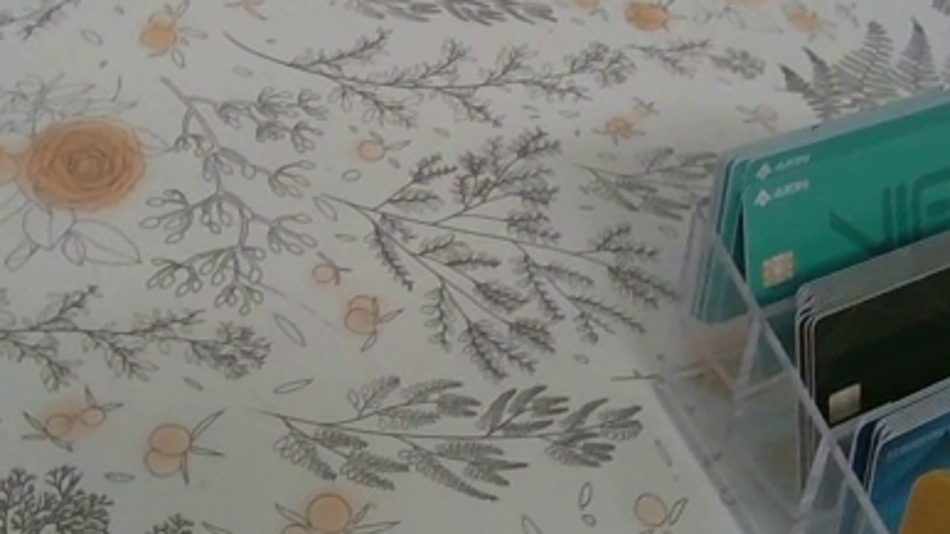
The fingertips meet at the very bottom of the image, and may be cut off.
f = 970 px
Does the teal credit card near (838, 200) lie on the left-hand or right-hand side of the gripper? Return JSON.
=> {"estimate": "right"}
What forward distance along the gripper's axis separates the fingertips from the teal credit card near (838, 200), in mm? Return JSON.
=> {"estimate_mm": 171}
